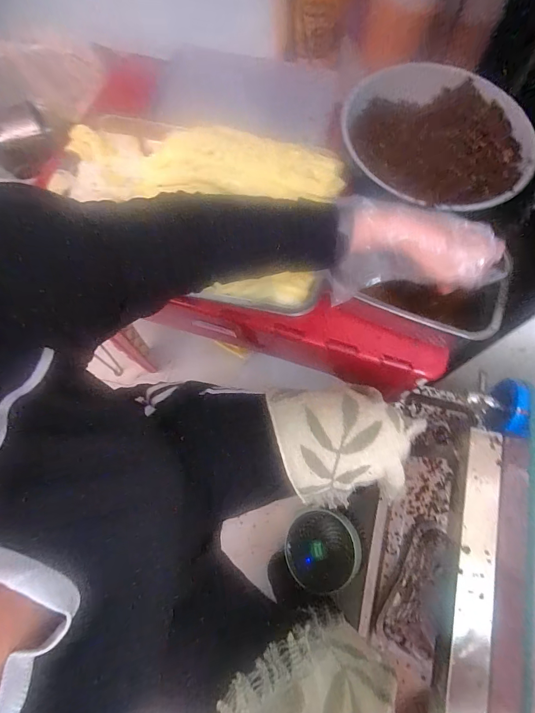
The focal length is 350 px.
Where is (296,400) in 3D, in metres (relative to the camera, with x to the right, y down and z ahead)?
(0.042, 0.061, 0.455)

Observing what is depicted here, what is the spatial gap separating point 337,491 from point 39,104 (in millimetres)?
1008

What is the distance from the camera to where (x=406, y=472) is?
1.924 feet

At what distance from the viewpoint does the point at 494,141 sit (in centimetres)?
48.4

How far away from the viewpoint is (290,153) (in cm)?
50.0

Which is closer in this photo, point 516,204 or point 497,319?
point 497,319

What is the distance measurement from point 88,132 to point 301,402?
19.40 inches

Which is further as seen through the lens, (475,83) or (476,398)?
(475,83)

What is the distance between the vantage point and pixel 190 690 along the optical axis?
1.227 ft

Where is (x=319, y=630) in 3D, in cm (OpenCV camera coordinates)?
(6.5, 33.3, 39.8)

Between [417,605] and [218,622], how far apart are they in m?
0.329

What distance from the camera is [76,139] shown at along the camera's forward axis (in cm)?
53.3

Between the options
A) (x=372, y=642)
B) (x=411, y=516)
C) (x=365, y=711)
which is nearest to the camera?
(x=365, y=711)

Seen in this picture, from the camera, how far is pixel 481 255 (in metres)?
0.321

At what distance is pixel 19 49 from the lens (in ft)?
2.543

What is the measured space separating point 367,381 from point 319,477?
0.168 meters

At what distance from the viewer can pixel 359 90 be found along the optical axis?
0.508 m

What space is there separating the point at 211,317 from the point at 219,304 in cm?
4.3

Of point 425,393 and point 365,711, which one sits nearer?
point 365,711

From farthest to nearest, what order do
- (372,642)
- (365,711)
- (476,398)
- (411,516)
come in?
1. (411,516)
2. (372,642)
3. (476,398)
4. (365,711)

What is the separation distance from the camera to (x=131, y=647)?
0.407m

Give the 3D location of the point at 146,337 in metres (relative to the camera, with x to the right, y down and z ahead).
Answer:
(-0.325, -0.046, 1.001)

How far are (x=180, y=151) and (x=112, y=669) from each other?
646mm
